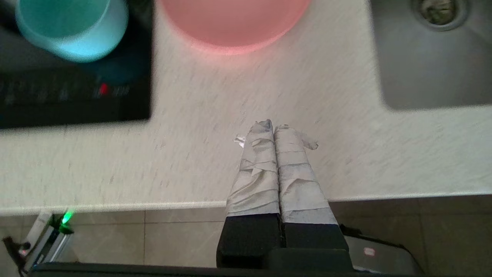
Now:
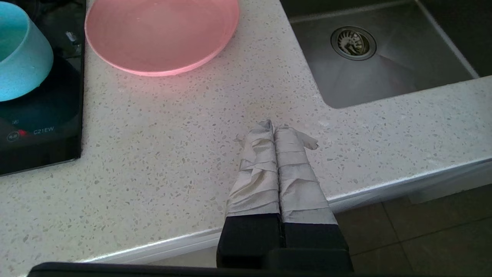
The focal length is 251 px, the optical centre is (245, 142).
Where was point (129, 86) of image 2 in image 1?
[194, 54]
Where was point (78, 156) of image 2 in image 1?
[148, 117]
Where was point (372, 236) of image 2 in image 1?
[393, 205]
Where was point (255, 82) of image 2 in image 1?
[316, 68]
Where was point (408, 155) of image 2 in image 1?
[452, 172]
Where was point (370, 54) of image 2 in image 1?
[456, 25]
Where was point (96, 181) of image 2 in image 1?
[163, 143]
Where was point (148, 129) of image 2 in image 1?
[208, 101]
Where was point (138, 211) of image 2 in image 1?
[195, 176]
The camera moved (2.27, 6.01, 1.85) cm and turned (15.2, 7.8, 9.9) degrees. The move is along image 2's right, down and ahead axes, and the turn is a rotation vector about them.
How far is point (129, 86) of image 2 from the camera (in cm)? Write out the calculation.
Same point in image 1: (194, 54)
Lens distortion: small
With the camera's turn undone = (194, 54) rotated by (-15.2, -7.8, -9.9) degrees = (152, 134)
Parallax in y = 134 - 86 = 48 px
Pixels from centre = 134 - 142 = -8 px
Depth = (focal length * move down - pixels from centre * move ahead) / parallax = (251 * 6.01 - (-8) * 1.85) / 48 = (1508.51 - (-14.8)) / 48 = 1523.31 / 48 = 31.7 cm
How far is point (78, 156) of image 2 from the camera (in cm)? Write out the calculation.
Same point in image 1: (148, 117)
Lens distortion: small
With the camera's turn undone = (148, 117) rotated by (-15.2, -7.8, -9.9) degrees = (107, 206)
Parallax in y = 206 - 156 = 50 px
Pixels from centre = 206 - 142 = 64 px
Depth = (focal length * move down - pixels from centre * move ahead) / parallax = (251 * 6.01 - 64 * 1.85) / 50 = (1508.51 - 118.4) / 50 = 1390.11 / 50 = 27.8 cm
